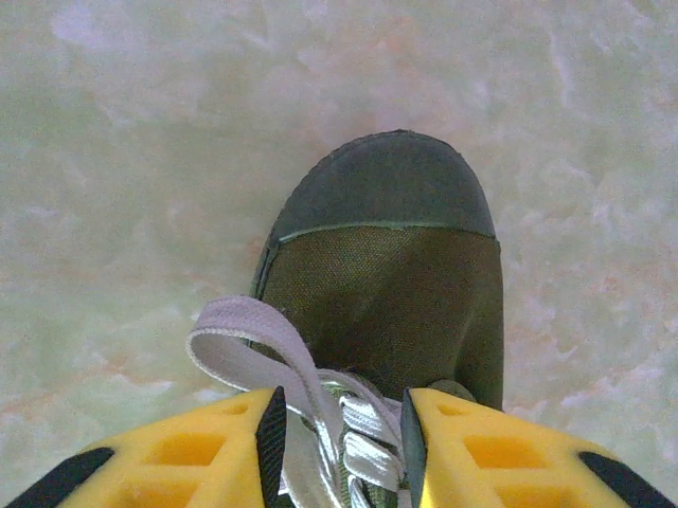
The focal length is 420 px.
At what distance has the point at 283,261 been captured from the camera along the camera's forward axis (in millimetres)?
141

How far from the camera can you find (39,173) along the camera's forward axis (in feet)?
0.490

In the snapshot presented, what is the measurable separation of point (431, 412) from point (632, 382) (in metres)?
0.211

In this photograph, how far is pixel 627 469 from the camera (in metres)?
0.060

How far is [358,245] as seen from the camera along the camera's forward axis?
14.5cm

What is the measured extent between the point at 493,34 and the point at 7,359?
25.6cm

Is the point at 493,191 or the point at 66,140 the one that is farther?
the point at 493,191

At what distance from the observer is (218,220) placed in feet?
0.548

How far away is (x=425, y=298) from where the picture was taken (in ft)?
0.472

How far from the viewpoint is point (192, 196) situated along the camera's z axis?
0.540ft

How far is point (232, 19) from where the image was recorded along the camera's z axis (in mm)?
174

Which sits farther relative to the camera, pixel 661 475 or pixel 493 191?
pixel 661 475

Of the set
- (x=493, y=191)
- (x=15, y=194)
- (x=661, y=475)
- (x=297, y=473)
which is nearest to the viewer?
(x=297, y=473)

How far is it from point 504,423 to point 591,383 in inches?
7.21

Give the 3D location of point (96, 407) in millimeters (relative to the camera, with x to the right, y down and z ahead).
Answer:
(-88, 56, 150)

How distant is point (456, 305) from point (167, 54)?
14.8cm

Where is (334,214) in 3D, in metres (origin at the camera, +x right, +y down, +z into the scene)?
(-0.002, -0.014, 0.143)
